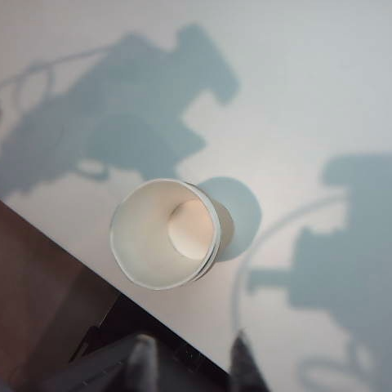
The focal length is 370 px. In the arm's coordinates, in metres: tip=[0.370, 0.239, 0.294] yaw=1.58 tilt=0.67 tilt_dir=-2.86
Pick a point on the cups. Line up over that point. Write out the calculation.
Cups: at (168, 233)
Where the gripper would land: (280, 259)
Offset right in the image: about -0.098 m
Offset up in the image: about 0.023 m
Image right, in the arm's axes = (cos(yaw), sin(yaw)) = (cos(1.58), sin(1.58)) = (-0.009, 1.000)
Image up, in the arm's axes = (-sin(yaw), cos(yaw)) = (-1.000, -0.009)
Move = offset right * image right + offset up * image up = -0.098 * (-0.009, 1.000) + 0.023 * (-1.000, -0.009) = (-0.022, -0.098) m
Target = tip + move = (0.370, 0.239) + (-0.022, -0.098) = (0.348, 0.141) m
Length of the move = sqrt((-0.022)^2 + (-0.098)^2) = 0.100 m
Lined up before moving (within 0.02 m)? 0.100 >= 0.02, so no
